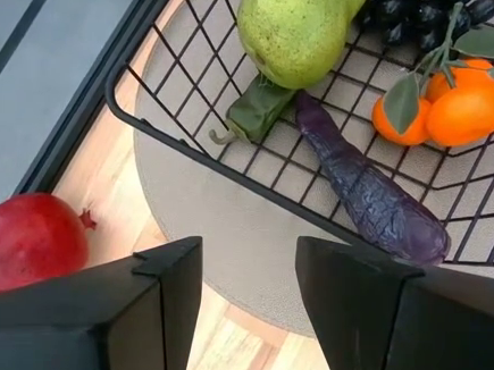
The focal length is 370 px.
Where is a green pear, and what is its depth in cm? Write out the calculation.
Location: (294, 18)
Endpoints: (240, 38), (344, 38)
Span in the image = 344 − 240 = 104 px
Actual span ≈ 7.1 cm
Distance = focal length × actual span ÷ span in the image = 370 × 7.1 ÷ 104 = 25.3 cm
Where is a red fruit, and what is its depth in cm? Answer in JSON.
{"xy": [26, 240], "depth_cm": 25.0}
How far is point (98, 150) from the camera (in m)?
0.353
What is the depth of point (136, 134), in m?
0.347
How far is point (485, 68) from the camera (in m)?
0.244
